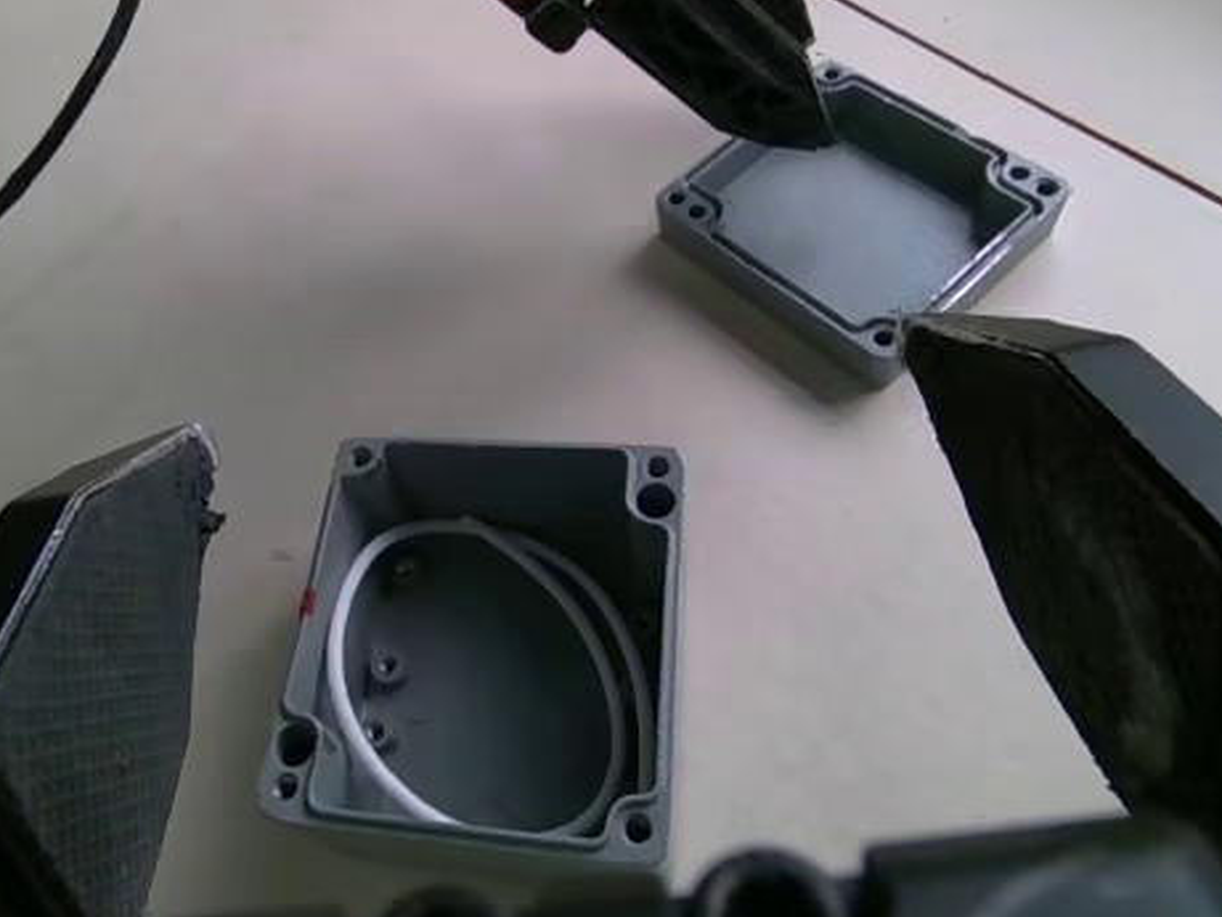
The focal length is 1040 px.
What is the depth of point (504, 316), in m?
0.283
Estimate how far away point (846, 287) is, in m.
0.267
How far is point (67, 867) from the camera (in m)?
0.066
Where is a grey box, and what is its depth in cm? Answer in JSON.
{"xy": [473, 682], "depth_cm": 22.0}
